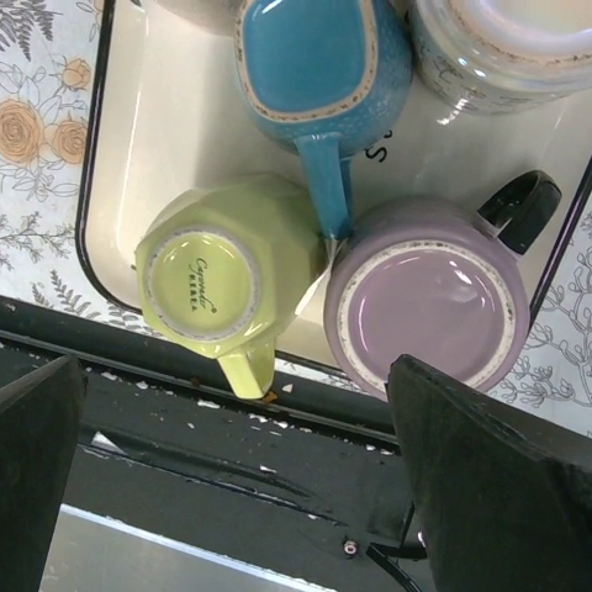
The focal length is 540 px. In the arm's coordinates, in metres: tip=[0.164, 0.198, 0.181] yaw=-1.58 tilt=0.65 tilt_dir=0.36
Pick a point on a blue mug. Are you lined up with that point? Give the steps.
Blue mug: pixel (322, 48)
Going straight down, the gripper lands at: (281, 304)
Gap right in the image ≈ 0.013 m
Gap up in the image ≈ 0.093 m
Image right, in the arm's axes = (cos(yaw), sin(yaw)) = (cos(-1.58), sin(-1.58)) = (-0.009, -1.000)
Image up, in the arm's axes = (-sin(yaw), cos(yaw)) = (1.000, -0.009)
Move = gap right × image right + gap up × image up = 0.013 × (-0.009, -1.000) + 0.093 × (1.000, -0.009) = (0.093, -0.014) m
Target = tip + move = (0.164, 0.198) + (0.093, -0.014) = (0.257, 0.184) m
Length of the move = √(0.093² + (-0.014)²) = 0.094 m
Lined up (within 0.02 m)? 0.094 ≥ 0.02, so no
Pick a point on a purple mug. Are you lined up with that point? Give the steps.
Purple mug: pixel (427, 295)
Going straight down, the gripper lands at: (281, 304)
Gap right in the image ≈ 0.057 m
Gap up in the image ≈ 0.002 m
Image right, in the arm's axes = (cos(yaw), sin(yaw)) = (cos(-1.58), sin(-1.58)) = (-0.009, -1.000)
Image up, in the arm's axes = (-sin(yaw), cos(yaw)) = (1.000, -0.009)
Move = gap right × image right + gap up × image up = 0.057 × (-0.009, -1.000) + 0.002 × (1.000, -0.009) = (0.001, -0.057) m
Target = tip + move = (0.164, 0.198) + (0.001, -0.057) = (0.165, 0.141) m
Length of the move = √(0.001² + (-0.057)²) = 0.057 m
Lined up (within 0.02 m)? 0.057 ≥ 0.02, so no
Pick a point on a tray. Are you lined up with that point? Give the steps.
Tray: pixel (180, 141)
Going straight down, the gripper lands at: (281, 304)
Gap right in the image ≈ -0.081 m
Gap up in the image ≈ 0.064 m
Image right, in the arm's axes = (cos(yaw), sin(yaw)) = (cos(-1.58), sin(-1.58)) = (-0.009, -1.000)
Image up, in the arm's axes = (-sin(yaw), cos(yaw)) = (1.000, -0.009)
Move = gap right × image right + gap up × image up = -0.081 × (-0.009, -1.000) + 0.064 × (1.000, -0.009) = (0.065, 0.080) m
Target = tip + move = (0.164, 0.198) + (0.065, 0.080) = (0.229, 0.278) m
Length of the move = √(0.065² + 0.080²) = 0.103 m
Lined up (within 0.02 m)? 0.103 ≥ 0.02, so no
